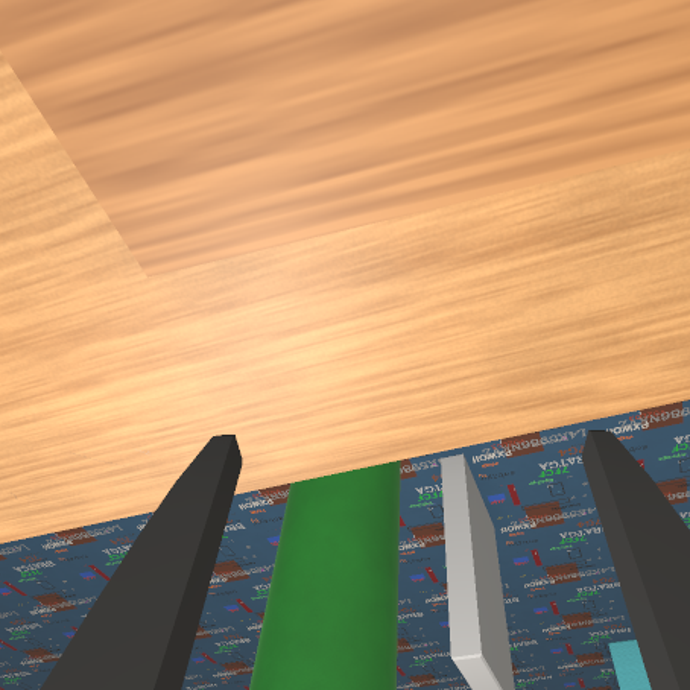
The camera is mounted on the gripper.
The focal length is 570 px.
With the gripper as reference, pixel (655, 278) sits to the right.
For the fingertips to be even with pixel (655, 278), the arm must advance 0.7 inches.
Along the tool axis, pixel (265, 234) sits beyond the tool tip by 0.7 inches.
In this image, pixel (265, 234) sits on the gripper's left.
